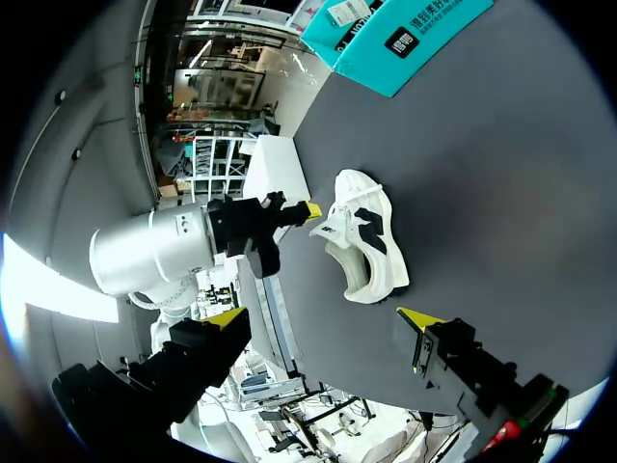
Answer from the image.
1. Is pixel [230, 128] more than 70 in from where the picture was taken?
yes
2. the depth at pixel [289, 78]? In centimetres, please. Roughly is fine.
261 cm
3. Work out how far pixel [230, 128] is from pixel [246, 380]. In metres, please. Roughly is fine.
4.45 m
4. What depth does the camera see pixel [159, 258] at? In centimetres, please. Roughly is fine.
18 cm
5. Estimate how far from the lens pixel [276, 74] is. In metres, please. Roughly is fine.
3.17 m
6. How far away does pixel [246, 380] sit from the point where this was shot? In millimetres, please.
2839 mm
